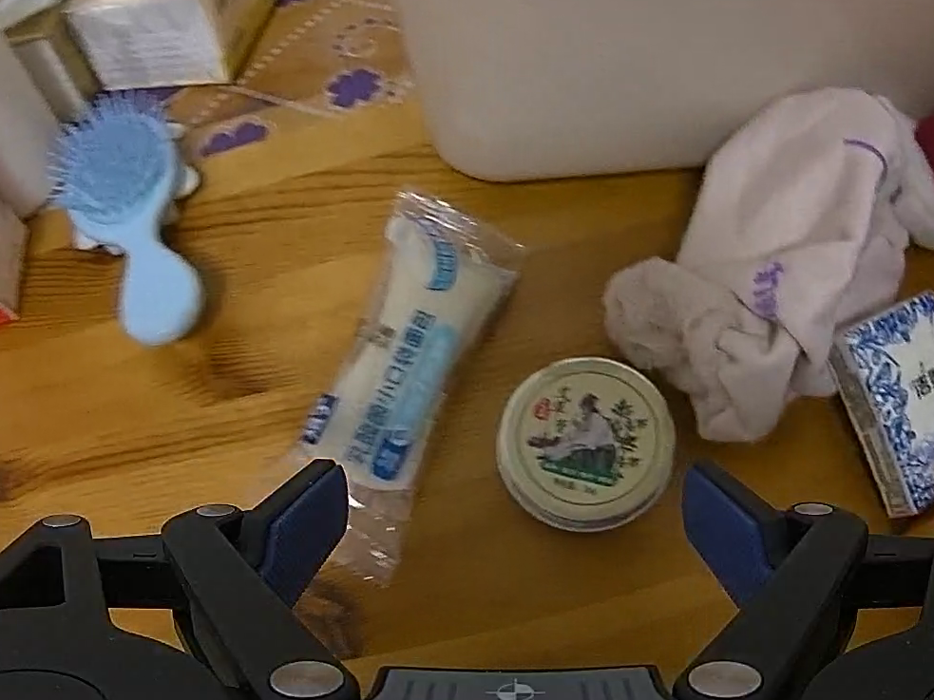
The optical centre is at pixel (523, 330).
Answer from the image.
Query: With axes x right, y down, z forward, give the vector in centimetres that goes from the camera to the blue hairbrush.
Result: -15.6, -3.8, 25.9
